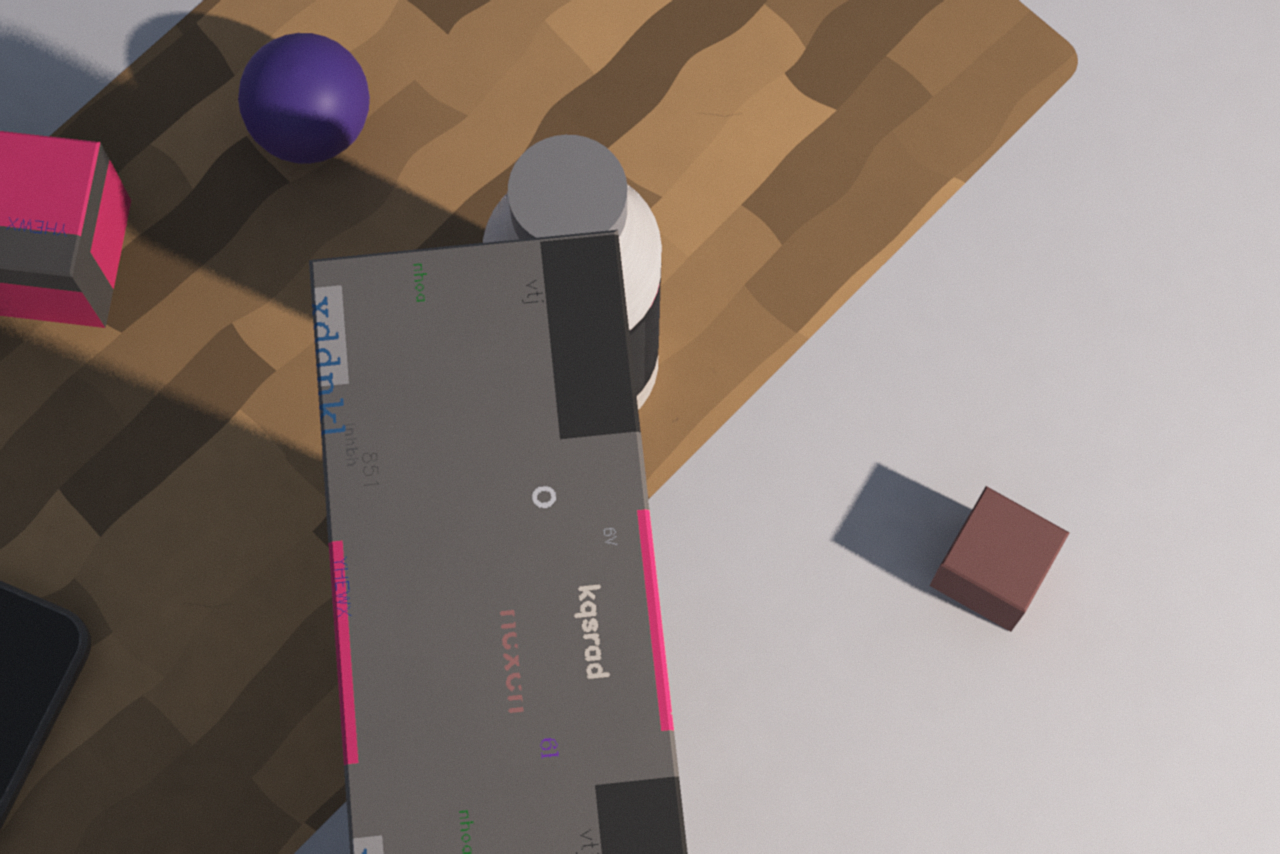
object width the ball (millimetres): 39
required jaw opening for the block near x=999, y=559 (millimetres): 27
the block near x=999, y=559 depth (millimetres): 663
